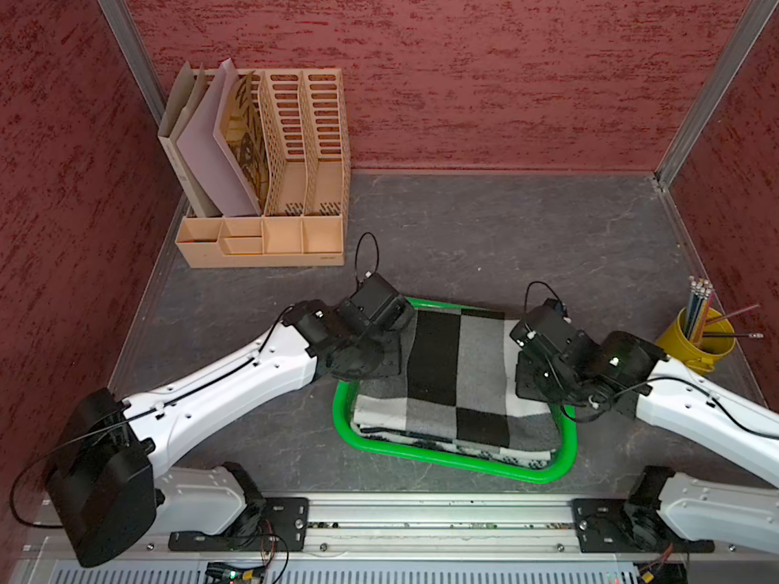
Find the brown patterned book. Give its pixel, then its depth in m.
(243, 125), 1.026 m
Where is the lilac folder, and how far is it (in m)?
(220, 184), 1.043 m
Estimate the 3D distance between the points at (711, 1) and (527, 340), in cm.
76.5
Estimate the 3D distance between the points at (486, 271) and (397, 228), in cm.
22.4
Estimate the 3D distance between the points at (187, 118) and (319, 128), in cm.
32.7
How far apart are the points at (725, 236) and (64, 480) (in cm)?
116.5
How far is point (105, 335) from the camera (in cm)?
93.4
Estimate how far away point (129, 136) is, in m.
1.004
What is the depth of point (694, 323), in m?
0.849
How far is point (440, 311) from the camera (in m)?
0.870
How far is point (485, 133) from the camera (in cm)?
118.0
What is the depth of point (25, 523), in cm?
43.3
